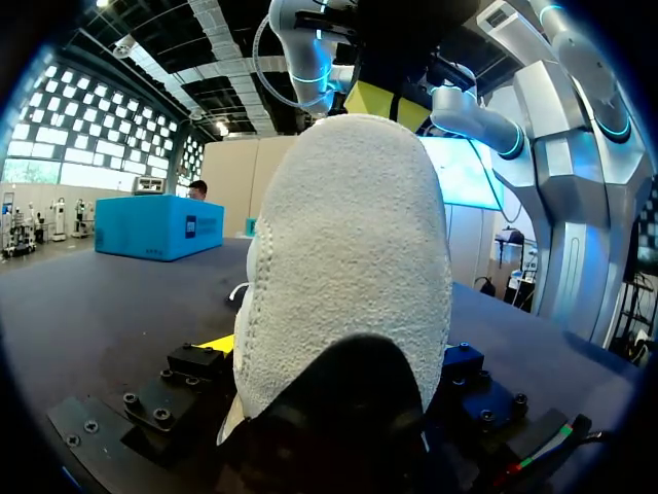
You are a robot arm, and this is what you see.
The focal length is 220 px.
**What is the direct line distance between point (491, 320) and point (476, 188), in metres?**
1.809 metres

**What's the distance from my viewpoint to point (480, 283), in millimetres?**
2319 millimetres

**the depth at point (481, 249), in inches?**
95.2 inches

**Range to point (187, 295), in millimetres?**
226 millimetres

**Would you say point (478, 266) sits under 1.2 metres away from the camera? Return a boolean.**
false

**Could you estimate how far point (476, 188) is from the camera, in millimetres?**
1519 millimetres

